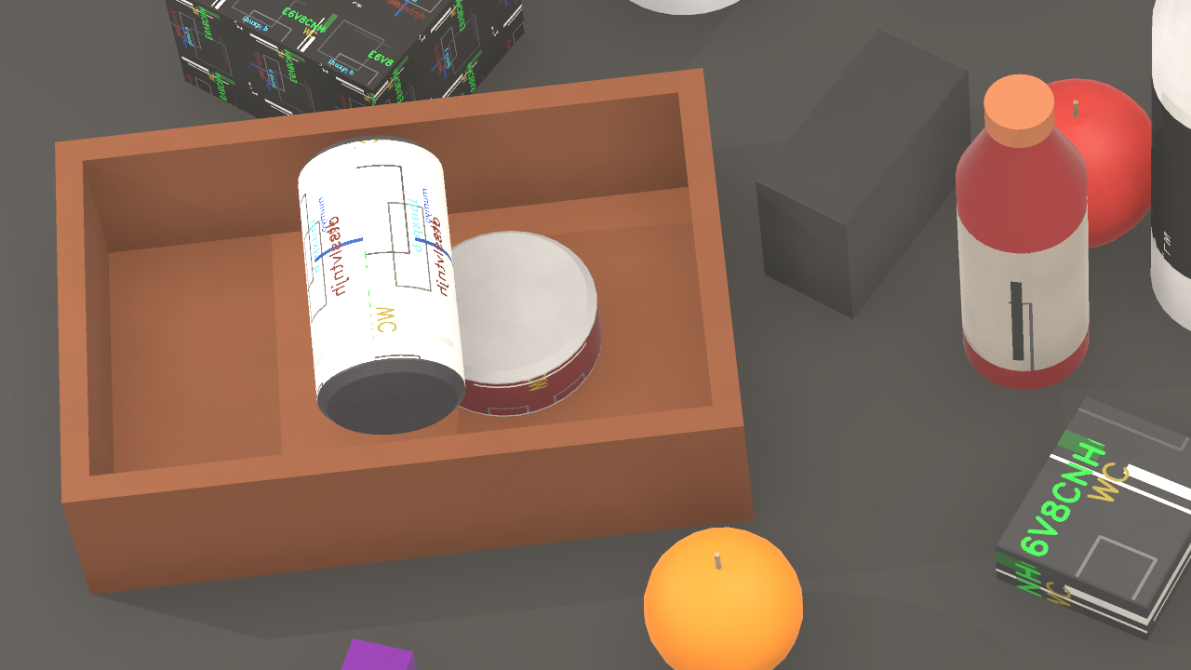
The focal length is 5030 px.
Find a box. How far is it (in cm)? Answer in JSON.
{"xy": [1105, 520], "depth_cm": 220.0}
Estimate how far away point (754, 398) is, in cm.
228.8
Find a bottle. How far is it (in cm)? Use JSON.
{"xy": [1023, 241], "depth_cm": 218.5}
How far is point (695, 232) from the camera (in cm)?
225.2
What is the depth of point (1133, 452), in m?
2.22
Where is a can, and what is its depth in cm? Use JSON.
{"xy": [523, 322], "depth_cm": 227.7}
